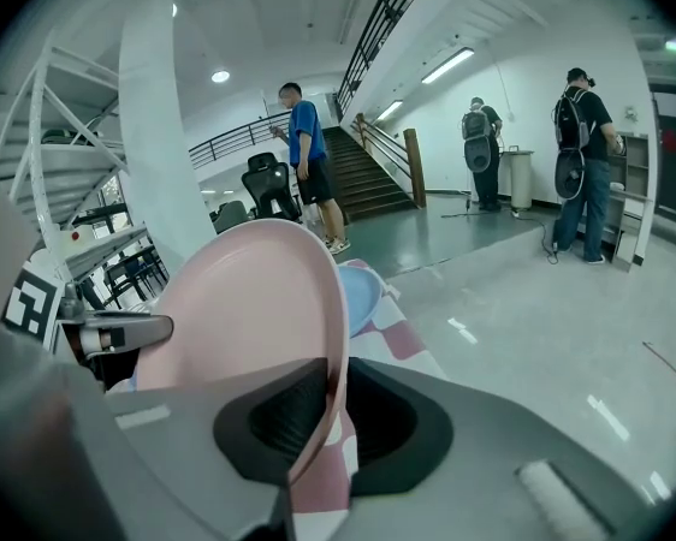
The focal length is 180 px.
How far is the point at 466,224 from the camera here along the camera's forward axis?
162.4 cm

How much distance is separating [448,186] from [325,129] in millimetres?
4257

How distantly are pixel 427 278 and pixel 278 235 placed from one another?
1057 mm

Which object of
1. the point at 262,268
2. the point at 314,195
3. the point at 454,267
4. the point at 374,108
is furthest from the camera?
the point at 374,108

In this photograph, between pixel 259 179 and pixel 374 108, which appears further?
pixel 374 108

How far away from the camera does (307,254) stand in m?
0.135

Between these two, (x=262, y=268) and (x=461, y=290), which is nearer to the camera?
(x=262, y=268)

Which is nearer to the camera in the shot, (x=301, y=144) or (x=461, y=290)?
(x=461, y=290)

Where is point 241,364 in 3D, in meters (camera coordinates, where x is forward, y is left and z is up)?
(0.127, 0.078, -0.076)

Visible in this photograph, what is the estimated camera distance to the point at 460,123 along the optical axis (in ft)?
7.616

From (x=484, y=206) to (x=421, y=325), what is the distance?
2365 mm

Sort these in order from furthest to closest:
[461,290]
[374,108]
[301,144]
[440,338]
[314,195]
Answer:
1. [374,108]
2. [314,195]
3. [301,144]
4. [461,290]
5. [440,338]

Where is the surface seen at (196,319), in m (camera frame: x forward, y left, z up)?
(0.144, 0.134, -0.046)

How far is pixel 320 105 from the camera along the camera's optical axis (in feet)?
15.714

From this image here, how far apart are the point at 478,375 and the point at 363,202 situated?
2.829m

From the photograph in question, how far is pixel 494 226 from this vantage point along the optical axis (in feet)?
4.588

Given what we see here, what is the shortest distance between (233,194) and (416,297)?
698.8 centimetres

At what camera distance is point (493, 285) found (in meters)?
0.828

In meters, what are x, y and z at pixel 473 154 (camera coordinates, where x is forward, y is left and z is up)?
(1.629, -1.608, 1.382)

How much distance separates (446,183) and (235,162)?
240.00 inches

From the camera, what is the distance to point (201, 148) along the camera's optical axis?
446.5 cm

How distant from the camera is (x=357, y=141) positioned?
426.3 cm

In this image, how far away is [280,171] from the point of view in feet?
5.732
